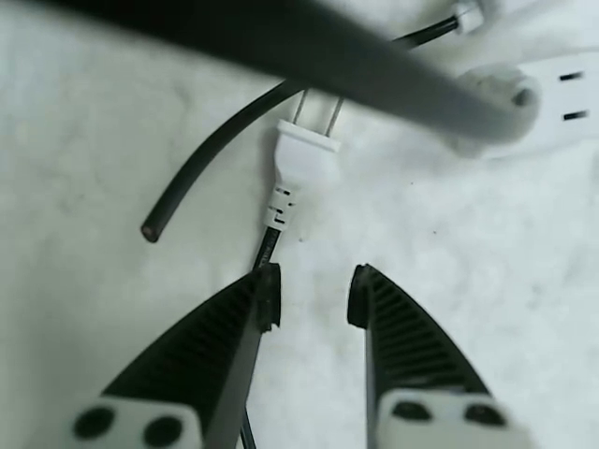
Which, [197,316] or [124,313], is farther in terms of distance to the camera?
[124,313]

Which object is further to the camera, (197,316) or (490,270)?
(490,270)

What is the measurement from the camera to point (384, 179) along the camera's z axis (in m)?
0.157

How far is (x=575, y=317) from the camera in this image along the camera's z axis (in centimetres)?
16.0

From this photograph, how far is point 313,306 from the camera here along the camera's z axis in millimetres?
166

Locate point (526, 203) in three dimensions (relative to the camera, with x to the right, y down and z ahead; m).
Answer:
(0.080, -0.008, 0.155)

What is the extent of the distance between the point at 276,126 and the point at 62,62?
84 mm

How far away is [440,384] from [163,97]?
0.135 metres

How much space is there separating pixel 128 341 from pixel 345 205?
104 millimetres

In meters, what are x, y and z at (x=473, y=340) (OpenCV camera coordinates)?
(0.064, 0.045, 0.164)

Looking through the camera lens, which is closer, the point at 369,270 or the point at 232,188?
the point at 369,270

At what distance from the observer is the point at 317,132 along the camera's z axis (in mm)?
155

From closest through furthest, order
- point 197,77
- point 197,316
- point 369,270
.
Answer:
point 197,316
point 369,270
point 197,77

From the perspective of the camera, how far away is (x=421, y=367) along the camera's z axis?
91mm

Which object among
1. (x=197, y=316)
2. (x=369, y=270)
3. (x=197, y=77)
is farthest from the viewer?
(x=197, y=77)

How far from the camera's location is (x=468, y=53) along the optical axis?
0.488ft

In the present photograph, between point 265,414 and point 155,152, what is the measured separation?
113mm

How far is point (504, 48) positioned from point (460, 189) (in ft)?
0.166

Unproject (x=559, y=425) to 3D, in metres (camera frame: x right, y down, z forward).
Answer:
(0.099, 0.079, 0.166)

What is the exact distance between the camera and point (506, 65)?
0.147 meters

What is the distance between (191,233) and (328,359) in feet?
0.243

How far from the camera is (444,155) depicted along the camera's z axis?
0.154m

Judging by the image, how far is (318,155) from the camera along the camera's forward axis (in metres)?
0.151
